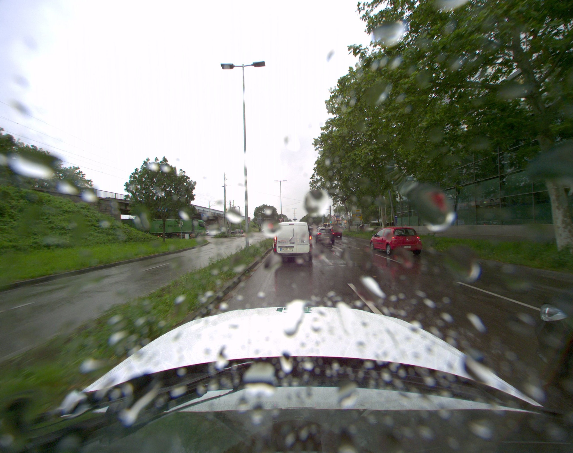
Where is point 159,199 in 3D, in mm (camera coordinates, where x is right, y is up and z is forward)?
(-14653, 3079, 25319)

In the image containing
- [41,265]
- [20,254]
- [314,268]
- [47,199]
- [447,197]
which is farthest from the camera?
[447,197]

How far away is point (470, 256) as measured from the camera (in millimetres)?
9227

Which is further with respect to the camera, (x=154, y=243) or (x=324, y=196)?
(x=324, y=196)

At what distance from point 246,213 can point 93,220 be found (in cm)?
2059

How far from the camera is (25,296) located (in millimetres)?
8278

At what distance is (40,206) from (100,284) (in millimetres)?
20817

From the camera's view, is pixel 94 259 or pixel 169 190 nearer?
pixel 94 259

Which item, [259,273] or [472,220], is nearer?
[259,273]

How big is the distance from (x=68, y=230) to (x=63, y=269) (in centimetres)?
1283

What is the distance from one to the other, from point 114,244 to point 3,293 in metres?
12.9

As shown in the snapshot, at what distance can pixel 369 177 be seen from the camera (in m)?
26.5

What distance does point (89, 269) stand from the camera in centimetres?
1022

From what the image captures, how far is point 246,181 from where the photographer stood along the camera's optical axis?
11529 mm

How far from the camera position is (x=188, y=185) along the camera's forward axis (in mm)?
22793

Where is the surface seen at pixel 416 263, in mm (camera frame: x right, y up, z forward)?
(6426, -1820, 10533)

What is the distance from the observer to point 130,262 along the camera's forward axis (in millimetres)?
12577

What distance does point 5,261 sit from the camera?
434 inches

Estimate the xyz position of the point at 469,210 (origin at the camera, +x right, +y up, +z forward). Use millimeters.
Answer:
(28291, 2374, 32658)

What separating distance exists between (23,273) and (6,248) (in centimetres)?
741

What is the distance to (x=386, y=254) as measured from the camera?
1103 centimetres

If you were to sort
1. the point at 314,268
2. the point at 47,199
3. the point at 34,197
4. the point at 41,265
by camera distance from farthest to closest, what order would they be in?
1. the point at 47,199
2. the point at 34,197
3. the point at 41,265
4. the point at 314,268

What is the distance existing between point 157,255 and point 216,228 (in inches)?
2469
